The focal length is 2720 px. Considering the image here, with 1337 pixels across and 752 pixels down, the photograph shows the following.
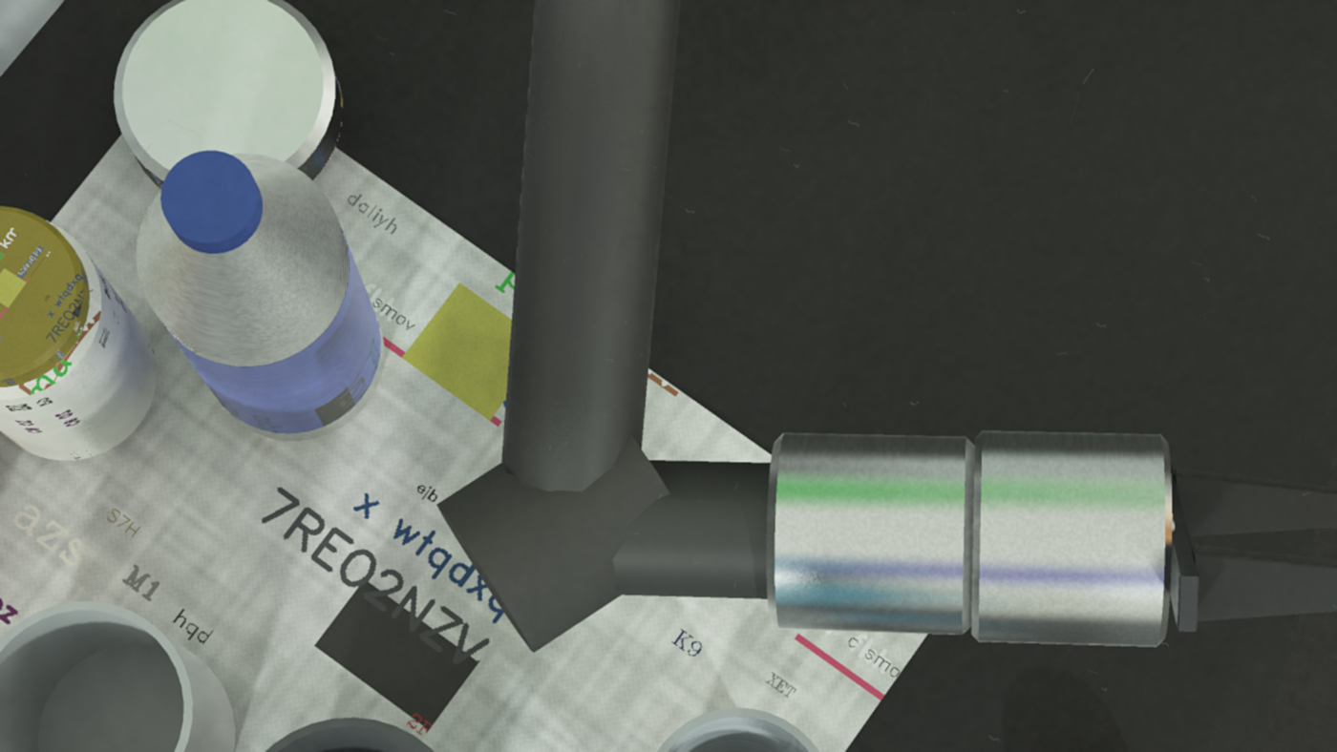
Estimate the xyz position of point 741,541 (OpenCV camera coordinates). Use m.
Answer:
(0.024, 0.054, 0.884)

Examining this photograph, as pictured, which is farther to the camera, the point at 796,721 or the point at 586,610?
the point at 796,721

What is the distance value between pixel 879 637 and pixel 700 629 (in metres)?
0.068

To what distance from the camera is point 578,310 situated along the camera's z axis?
34.25 inches

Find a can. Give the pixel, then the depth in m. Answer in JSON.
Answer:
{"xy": [227, 86], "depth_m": 1.041}

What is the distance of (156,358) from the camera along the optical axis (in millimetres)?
1054

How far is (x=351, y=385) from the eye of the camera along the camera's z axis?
100.8 centimetres

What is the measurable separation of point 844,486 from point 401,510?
0.757 ft

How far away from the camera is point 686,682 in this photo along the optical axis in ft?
3.373

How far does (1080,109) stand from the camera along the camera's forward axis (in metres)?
1.081

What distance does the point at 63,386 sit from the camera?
3.086 feet

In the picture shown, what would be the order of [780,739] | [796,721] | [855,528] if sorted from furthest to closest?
[796,721] → [780,739] → [855,528]

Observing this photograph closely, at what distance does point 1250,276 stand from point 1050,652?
17.0 centimetres

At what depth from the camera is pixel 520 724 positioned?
3.360 feet

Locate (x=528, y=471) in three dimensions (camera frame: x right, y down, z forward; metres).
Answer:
(-0.046, 0.031, 0.889)

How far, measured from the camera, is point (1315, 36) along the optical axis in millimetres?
1089

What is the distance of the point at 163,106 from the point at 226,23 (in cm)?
4.1

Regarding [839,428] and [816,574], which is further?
[839,428]
